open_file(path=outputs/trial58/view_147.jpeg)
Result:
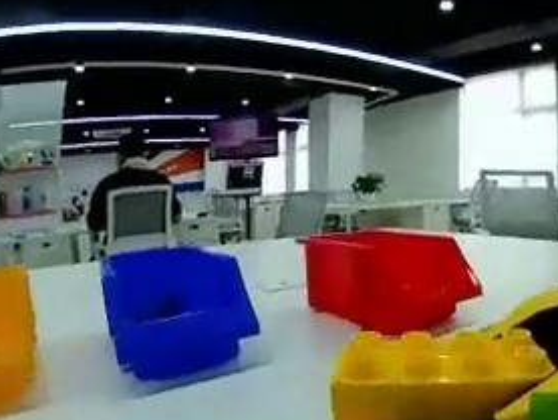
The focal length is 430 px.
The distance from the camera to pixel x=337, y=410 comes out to 11 cm.
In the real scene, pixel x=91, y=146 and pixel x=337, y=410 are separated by 672 cm, point to point.
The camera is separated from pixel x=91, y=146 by 604 cm.
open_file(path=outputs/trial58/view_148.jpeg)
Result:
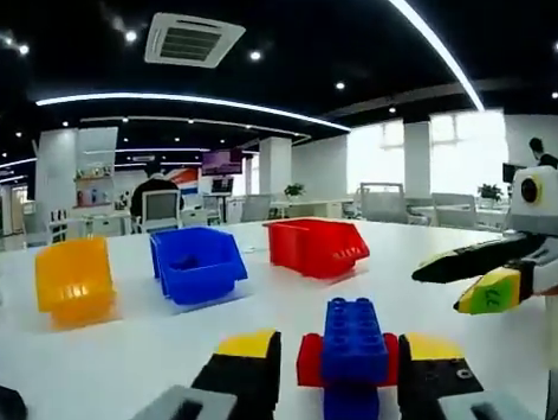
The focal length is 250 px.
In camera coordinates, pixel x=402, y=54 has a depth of 263 cm.
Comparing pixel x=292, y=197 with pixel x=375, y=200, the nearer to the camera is pixel x=375, y=200.
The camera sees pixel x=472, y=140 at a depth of 349 cm.
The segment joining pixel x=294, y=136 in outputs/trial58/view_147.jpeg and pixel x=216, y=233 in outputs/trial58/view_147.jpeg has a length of 305 cm.
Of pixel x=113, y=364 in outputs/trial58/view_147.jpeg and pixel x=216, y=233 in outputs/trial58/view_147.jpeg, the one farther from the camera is pixel x=216, y=233 in outputs/trial58/view_147.jpeg.
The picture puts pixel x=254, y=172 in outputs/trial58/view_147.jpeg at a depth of 358 cm.
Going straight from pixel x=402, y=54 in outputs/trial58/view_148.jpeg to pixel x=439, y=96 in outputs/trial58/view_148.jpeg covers 157 cm.
